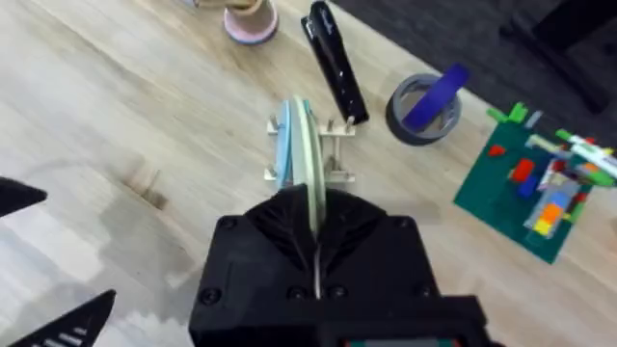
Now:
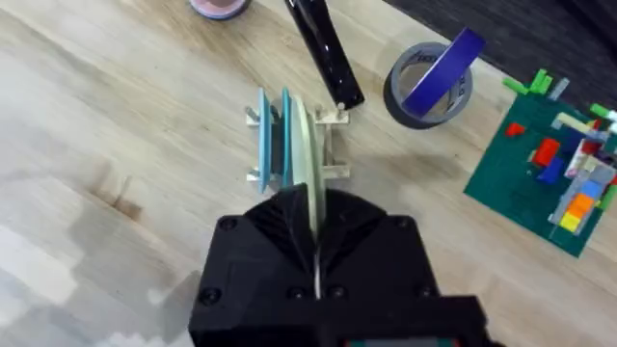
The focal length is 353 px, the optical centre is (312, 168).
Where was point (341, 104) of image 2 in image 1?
[349, 118]
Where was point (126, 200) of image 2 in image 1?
[154, 191]
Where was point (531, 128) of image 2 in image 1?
[510, 150]
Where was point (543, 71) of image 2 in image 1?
[520, 104]
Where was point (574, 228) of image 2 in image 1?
[546, 233]
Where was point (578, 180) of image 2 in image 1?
[548, 192]
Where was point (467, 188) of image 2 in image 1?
[456, 198]
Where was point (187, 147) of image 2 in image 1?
[213, 149]
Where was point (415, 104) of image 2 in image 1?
[412, 121]
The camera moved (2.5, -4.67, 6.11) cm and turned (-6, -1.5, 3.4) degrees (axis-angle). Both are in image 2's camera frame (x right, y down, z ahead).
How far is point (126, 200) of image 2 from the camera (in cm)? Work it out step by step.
Match in image 1: (154, 191)
Lens distortion: small
With the camera's turn undone = (154, 191) rotated by (6, 1.5, -3.4) degrees = (166, 163)
Disparity in x = 166 − 126 = 40 px
Pixels from centre = 166 − 312 = -146 px
Depth = (focal length × move right − pixels from centre × move ahead) ÷ disparity = (353 × 2.5 − (-146) × 6.11) ÷ 40 = (882.5 − (-892.06)) ÷ 40 = 1774.56 ÷ 40 = 44.4 cm
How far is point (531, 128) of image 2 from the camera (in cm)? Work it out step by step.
Match in image 1: (510, 150)
Lens distortion: small
With the camera's turn undone = (510, 150) rotated by (6, 1.5, -3.4) degrees = (522, 100)
Disparity in y = 100 − 128 = -28 px
Pixels from centre = 100 − 168 = -68 px
Depth = (focal length × move down − pixels from centre × move ahead) ÷ disparity = (353 × (-4.67) − (-68) × 6.11) ÷ (-28) = (-1648.51 − (-415.48)) ÷ (-28) = -1233.03 ÷ (-28) = 44.0 cm
